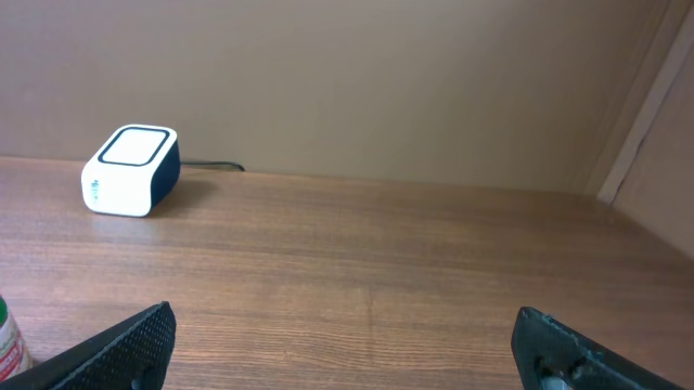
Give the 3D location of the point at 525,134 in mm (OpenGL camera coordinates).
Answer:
(322, 104, -621)

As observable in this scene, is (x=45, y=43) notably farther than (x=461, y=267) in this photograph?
Yes

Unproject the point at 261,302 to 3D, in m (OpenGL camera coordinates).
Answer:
(-0.081, -0.108, -0.347)

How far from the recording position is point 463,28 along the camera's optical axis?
53.8 centimetres

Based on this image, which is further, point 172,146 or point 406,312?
point 172,146

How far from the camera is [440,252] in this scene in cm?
45.7

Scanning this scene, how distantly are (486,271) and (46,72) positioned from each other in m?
0.702

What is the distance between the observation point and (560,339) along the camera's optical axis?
7.5cm

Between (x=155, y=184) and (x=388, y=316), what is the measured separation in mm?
341

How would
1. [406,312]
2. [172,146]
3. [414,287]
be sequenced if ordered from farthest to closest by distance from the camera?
[172,146] > [414,287] > [406,312]

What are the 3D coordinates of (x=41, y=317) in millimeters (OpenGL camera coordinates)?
(-264, -109, -304)

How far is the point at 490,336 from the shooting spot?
1.106ft

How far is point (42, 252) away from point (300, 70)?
0.407m

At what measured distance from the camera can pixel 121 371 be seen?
0.073 metres

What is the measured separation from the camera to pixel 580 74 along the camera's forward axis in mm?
578

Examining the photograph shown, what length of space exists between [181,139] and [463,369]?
539mm

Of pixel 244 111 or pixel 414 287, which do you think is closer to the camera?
pixel 414 287

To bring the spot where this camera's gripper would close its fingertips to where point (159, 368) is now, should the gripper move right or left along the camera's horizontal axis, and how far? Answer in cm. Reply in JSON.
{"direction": "left", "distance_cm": 4.6}

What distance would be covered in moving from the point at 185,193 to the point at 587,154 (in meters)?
0.700

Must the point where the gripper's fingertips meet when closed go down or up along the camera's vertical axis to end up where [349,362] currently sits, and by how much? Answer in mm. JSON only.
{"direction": "down", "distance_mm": 108}

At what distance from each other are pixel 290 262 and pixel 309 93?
292mm

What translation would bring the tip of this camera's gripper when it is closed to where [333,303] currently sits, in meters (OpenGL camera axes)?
(-0.010, -0.077, -0.261)

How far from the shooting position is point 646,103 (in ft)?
1.960

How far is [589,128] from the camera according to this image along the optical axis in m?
0.620

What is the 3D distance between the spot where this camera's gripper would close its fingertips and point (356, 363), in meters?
0.228

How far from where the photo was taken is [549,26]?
0.542 meters

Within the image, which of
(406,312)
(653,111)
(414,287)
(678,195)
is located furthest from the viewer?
(653,111)
